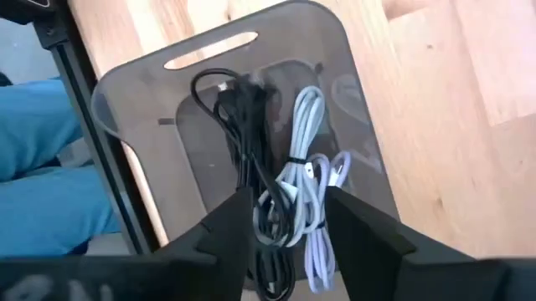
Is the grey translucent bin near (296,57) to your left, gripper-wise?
no
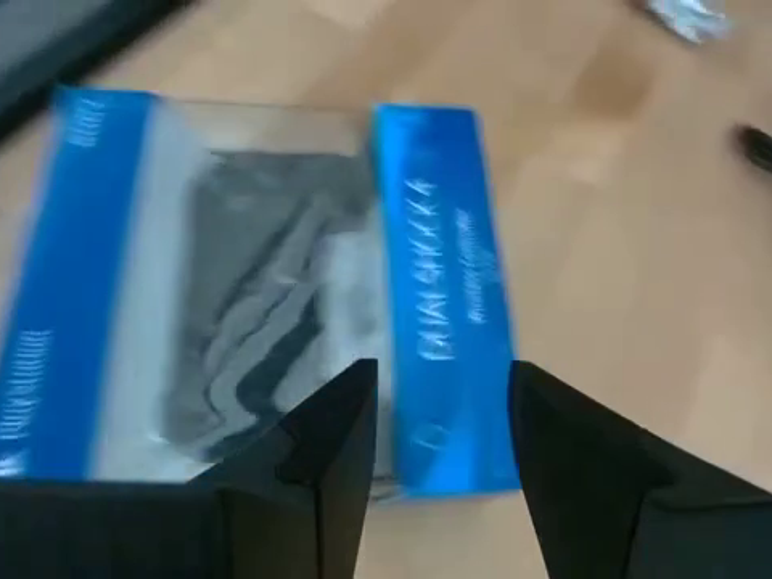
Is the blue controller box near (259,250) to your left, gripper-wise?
yes
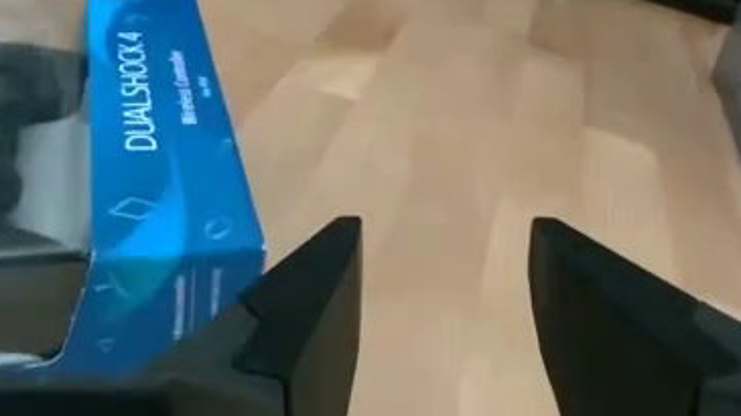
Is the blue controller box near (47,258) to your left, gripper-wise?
yes
